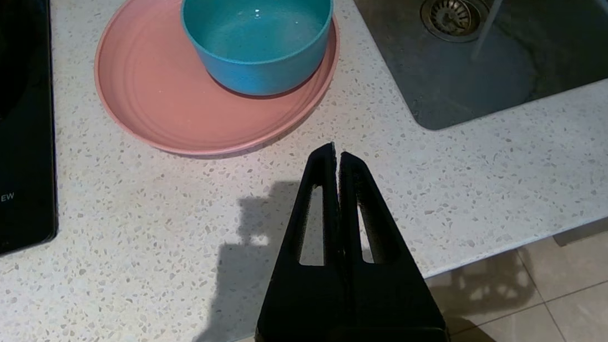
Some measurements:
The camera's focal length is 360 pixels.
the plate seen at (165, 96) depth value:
31 cm
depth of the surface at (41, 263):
26 cm
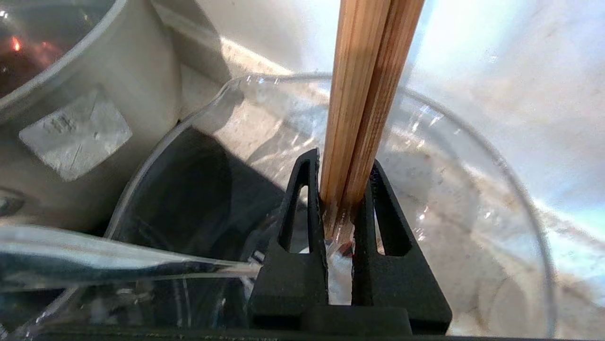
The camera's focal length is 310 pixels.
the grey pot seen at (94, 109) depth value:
16 cm
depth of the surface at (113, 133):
17 cm
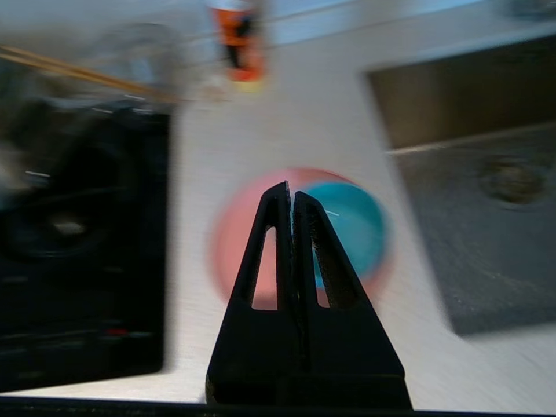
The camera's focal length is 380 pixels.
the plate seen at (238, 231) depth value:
45 cm
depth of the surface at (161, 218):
48 cm
